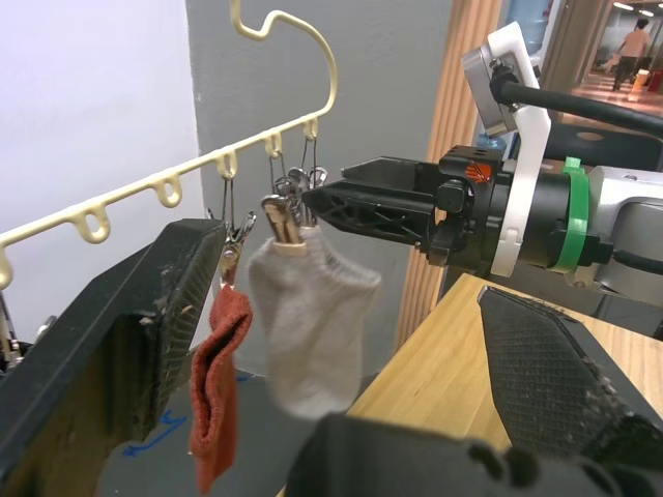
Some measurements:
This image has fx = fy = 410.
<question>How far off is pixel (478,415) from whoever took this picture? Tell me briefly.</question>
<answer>It's about 0.399 m away.</answer>
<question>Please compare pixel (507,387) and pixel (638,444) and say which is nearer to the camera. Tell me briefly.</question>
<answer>It looks like pixel (638,444) is nearer.</answer>
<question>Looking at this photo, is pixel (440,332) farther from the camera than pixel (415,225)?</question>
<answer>yep</answer>
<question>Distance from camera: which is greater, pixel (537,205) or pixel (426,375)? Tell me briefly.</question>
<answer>That would be pixel (426,375).</answer>
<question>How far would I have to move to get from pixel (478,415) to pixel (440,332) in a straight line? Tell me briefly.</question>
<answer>It comes to 0.127 m.</answer>
